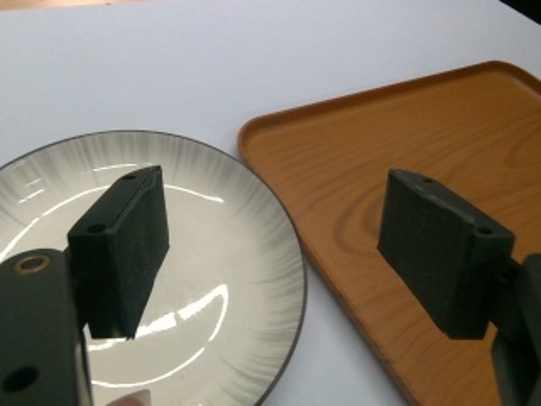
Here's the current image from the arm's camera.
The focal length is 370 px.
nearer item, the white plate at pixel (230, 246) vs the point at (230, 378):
The point at (230, 378).
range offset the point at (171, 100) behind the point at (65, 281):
0.236 meters.
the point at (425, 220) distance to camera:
0.093 meters.
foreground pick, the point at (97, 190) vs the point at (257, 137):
The point at (97, 190).
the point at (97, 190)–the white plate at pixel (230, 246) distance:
0.091 meters.
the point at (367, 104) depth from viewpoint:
0.350 meters.
